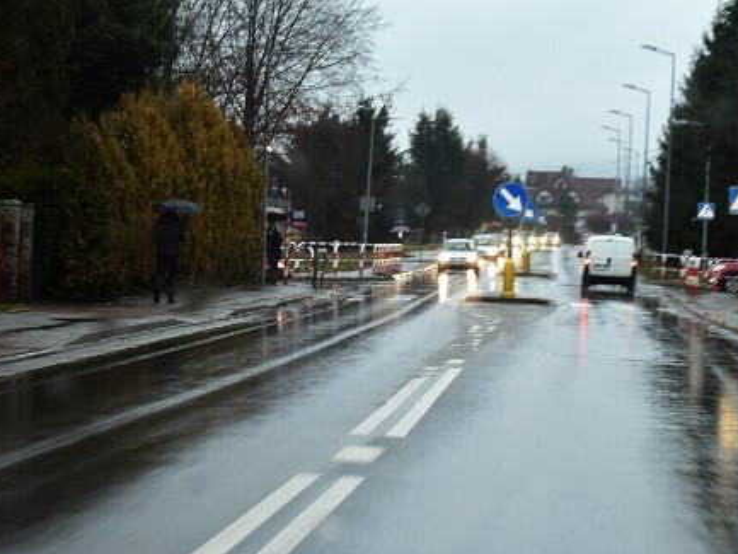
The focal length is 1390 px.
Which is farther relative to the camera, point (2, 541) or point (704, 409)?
point (704, 409)

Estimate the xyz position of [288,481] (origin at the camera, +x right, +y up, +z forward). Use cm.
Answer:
(-49, -125, 851)

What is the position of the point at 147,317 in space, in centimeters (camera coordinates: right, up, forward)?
(-381, -71, 2444)

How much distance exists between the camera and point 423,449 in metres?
9.94

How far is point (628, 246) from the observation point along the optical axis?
42836 mm

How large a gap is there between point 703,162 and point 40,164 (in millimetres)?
45273

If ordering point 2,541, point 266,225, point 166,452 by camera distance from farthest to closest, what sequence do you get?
point 266,225, point 166,452, point 2,541

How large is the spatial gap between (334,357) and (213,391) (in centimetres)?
427

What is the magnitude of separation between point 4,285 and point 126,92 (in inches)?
380

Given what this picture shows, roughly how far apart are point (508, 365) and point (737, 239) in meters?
53.2

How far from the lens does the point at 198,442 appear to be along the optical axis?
10.2m

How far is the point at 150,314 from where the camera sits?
25453 millimetres

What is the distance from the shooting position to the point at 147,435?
10514mm

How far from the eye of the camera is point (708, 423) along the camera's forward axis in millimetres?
11766

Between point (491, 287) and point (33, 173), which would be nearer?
point (33, 173)

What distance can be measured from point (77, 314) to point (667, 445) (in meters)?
15.5

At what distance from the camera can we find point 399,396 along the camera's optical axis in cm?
1334

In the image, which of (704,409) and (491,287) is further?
(491,287)

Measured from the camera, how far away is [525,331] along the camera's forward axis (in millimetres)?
23696

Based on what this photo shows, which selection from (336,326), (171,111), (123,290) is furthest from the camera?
(171,111)

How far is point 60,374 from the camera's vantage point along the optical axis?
1541 cm

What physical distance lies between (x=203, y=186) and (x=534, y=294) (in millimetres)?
10420

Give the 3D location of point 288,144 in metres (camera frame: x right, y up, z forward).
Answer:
(-3.02, 5.06, 53.71)
